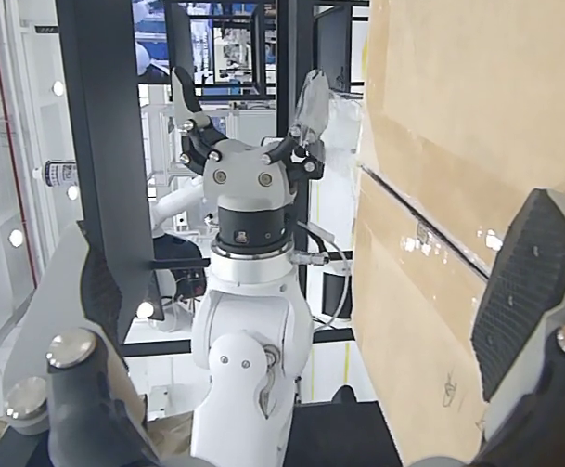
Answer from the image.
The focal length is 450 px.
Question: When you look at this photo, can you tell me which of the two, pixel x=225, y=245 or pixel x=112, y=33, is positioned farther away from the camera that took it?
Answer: pixel x=112, y=33

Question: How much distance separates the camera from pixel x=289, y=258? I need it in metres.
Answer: 0.398 meters

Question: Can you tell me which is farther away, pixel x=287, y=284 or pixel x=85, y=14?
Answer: pixel x=85, y=14

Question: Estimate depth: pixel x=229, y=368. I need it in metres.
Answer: 0.403 meters

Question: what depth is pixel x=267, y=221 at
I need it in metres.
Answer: 0.378 meters

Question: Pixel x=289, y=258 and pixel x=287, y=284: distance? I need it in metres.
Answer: 0.022 meters

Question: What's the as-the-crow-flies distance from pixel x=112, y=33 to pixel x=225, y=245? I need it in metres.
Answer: 0.574 meters

